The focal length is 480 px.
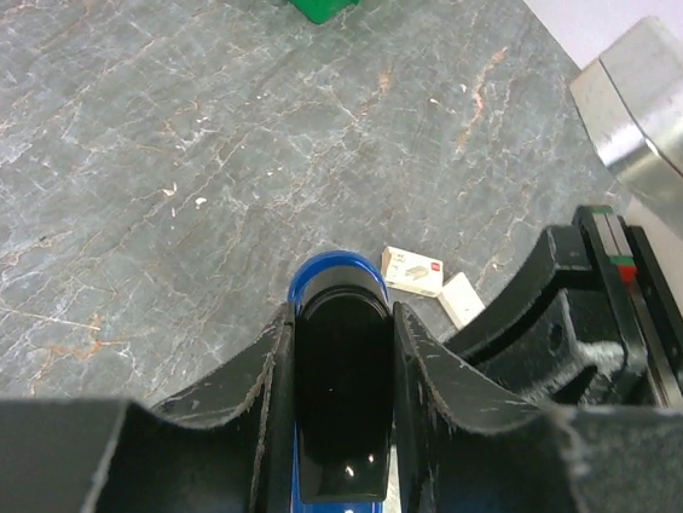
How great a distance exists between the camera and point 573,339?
4.57 inches

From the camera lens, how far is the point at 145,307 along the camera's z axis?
1.153 feet

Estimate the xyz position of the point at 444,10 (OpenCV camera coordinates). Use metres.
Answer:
(0.121, -0.289, 0.549)

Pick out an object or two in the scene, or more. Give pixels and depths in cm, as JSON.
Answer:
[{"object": "stapler", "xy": [339, 362], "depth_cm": 12.8}, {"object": "small staple box", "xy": [414, 272], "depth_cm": 40.8}]

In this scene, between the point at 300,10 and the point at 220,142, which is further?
the point at 300,10

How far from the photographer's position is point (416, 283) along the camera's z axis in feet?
1.331

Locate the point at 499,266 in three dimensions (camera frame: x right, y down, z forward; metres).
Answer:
(0.155, 0.010, 0.459)

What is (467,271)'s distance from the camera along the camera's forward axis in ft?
1.462

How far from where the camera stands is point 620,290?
0.123 metres

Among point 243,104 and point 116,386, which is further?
point 243,104

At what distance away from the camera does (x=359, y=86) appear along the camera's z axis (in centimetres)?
47.5

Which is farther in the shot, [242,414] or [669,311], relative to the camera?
[669,311]

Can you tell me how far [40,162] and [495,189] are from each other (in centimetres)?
40.7

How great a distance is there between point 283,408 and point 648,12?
26.12 inches

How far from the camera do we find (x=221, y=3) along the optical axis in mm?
456

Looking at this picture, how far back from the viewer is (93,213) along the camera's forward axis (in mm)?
361

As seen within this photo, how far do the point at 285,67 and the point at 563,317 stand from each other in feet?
1.321

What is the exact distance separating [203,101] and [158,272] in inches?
6.30
